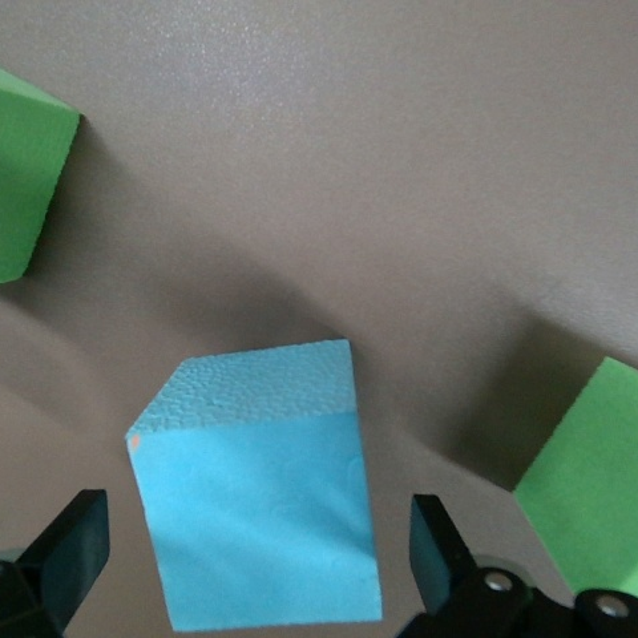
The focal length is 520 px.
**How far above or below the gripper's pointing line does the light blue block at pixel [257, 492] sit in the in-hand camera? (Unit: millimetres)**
up: 23 mm

